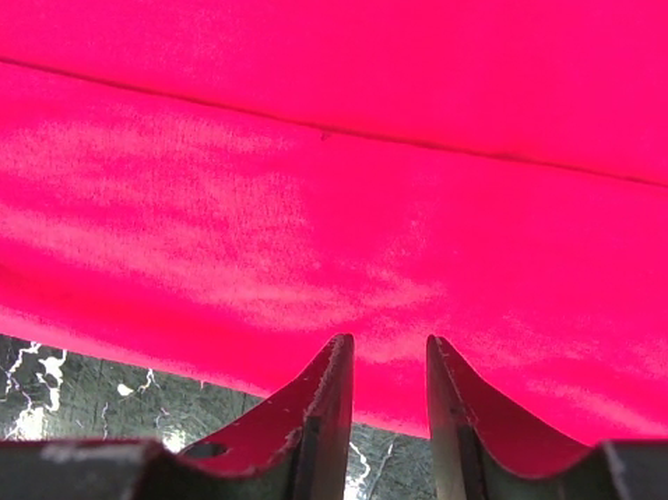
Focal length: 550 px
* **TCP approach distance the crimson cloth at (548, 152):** 2.6 in
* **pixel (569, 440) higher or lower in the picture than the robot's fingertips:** lower
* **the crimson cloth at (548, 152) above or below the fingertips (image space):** above
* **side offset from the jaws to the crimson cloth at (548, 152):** 2.1 in to the right
